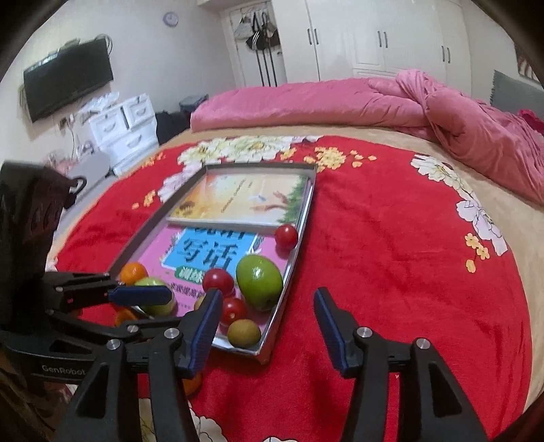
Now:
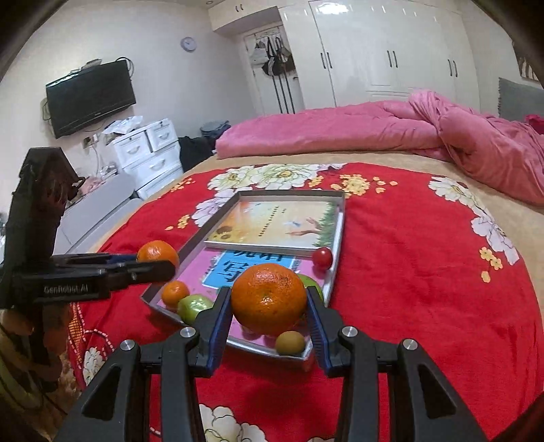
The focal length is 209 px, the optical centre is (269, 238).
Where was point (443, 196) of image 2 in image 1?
[426, 175]
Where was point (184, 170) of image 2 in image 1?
[159, 145]
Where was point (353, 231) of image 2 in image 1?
[323, 207]
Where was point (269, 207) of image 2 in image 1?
[235, 181]
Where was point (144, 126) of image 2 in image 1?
[121, 103]
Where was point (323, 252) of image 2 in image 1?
[287, 229]
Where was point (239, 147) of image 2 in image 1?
[213, 119]
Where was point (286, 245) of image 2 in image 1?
[249, 221]
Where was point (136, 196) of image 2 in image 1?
[112, 173]
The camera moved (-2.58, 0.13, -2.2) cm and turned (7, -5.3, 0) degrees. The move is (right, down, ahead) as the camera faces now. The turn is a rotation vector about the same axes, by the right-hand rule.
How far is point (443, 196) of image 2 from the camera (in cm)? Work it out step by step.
Match in image 1: (426, 175)
Lens distortion: too large to triangulate
Depth by eye: about 29.0 cm
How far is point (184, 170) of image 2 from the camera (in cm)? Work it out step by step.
Match in image 1: (159, 145)
Lens distortion: too large to triangulate
Depth by eye: about 158.0 cm
